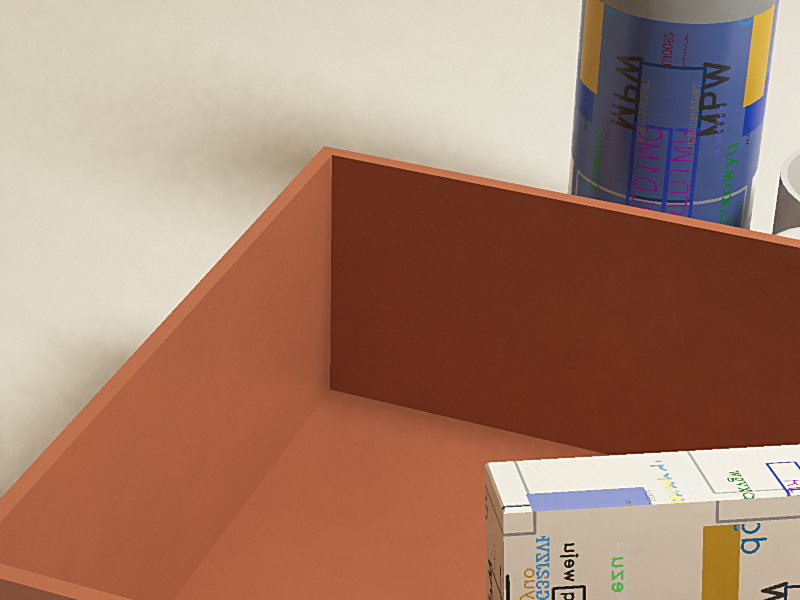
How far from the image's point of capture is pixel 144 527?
0.753 m

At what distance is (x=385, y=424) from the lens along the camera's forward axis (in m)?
0.899

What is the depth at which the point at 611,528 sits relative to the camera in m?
0.623

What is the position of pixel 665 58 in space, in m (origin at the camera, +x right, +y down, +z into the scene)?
(0.116, -0.106, 0.907)

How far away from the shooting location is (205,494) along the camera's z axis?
80.4cm

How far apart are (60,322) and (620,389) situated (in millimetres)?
273

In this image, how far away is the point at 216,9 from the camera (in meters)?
1.284

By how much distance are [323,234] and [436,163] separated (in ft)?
0.834

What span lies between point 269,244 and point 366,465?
11.5cm

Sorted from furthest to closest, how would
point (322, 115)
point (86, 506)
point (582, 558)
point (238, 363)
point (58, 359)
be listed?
point (322, 115) → point (58, 359) → point (238, 363) → point (86, 506) → point (582, 558)

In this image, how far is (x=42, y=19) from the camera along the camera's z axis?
1265 millimetres

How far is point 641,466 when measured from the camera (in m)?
0.649

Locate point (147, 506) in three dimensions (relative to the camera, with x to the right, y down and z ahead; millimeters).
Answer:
(-91, 75, 751)

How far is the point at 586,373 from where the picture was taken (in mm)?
867

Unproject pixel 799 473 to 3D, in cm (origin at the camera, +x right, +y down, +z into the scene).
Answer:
(12.3, 5.4, 64.0)

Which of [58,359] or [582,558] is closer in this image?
[582,558]

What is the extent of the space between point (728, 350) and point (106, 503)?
0.268 m

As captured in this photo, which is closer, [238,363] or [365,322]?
[238,363]

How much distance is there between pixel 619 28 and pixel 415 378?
0.584ft

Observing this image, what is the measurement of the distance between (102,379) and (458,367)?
0.163m

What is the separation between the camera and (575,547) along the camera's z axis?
2.045 ft

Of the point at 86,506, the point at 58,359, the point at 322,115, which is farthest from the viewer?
the point at 322,115

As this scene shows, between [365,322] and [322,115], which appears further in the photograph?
[322,115]
